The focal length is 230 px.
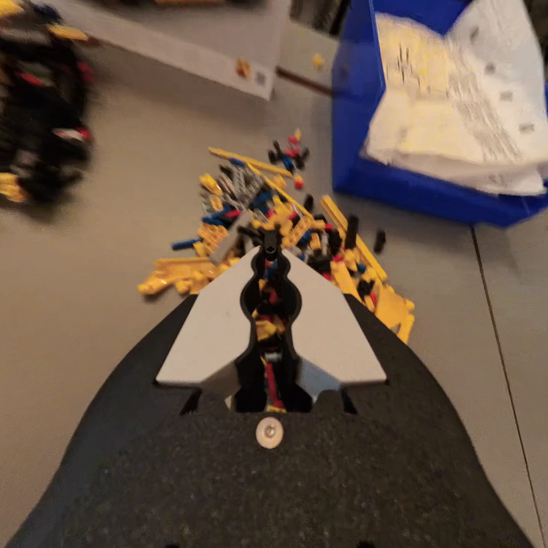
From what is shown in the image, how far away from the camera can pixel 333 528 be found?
0.124 ft

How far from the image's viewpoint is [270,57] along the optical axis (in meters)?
0.261

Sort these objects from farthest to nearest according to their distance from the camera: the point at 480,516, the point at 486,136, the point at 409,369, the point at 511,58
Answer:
the point at 511,58, the point at 486,136, the point at 409,369, the point at 480,516

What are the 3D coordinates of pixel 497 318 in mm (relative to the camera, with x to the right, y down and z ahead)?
(230, 45, 237)

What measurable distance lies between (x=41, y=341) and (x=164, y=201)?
129 mm

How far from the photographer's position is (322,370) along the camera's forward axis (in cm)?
6.6

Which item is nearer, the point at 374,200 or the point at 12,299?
the point at 12,299

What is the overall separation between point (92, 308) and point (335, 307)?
0.532ft

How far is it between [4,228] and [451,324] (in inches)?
14.71

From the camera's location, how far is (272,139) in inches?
10.41

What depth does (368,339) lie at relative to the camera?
2.97 inches

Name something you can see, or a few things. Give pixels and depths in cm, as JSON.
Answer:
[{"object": "blue bin", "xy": [415, 183], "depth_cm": 21.2}, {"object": "dark model", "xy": [44, 118], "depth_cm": 17.3}]

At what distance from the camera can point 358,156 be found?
0.648 ft

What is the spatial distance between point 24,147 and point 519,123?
1.410ft

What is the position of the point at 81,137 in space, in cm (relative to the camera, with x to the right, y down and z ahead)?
(-16.0, -11.3, 19.1)

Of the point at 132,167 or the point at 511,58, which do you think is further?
the point at 511,58

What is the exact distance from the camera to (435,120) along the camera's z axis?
244 millimetres

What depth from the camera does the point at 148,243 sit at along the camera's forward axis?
0.183 meters
